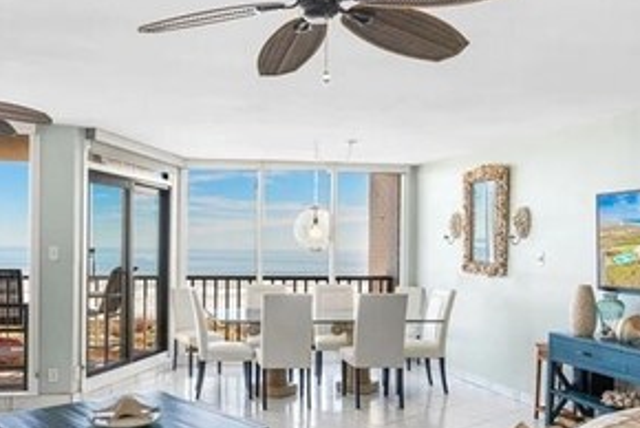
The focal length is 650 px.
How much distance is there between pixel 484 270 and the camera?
642cm

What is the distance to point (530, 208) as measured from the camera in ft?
19.6

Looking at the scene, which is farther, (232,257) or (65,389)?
(232,257)

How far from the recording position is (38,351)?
16.7 feet

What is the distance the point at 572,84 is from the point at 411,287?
10.7 ft

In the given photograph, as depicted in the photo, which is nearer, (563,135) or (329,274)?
(563,135)

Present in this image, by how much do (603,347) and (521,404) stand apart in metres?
1.60

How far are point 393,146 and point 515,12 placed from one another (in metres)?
3.53

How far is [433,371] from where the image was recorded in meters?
6.99

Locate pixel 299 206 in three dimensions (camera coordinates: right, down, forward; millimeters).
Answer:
(-291, -80, 7788)

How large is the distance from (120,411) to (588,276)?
3791 mm

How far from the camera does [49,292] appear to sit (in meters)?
5.16

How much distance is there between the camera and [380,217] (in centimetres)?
829

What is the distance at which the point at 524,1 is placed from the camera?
2822mm

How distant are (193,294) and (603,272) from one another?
3.47 metres

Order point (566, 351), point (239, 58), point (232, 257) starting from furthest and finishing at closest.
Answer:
point (232, 257) → point (566, 351) → point (239, 58)

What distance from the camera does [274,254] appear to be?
7732 mm

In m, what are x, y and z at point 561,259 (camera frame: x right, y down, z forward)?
(1.91, 0.38, 5.61)

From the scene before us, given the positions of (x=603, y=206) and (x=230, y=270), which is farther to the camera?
(x=230, y=270)

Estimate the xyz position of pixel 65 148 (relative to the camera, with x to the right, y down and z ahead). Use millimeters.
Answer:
(-2164, -548, 5256)

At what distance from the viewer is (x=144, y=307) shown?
21.8ft

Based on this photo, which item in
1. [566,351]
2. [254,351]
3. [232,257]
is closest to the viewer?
[566,351]

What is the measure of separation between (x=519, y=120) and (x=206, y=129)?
246 centimetres
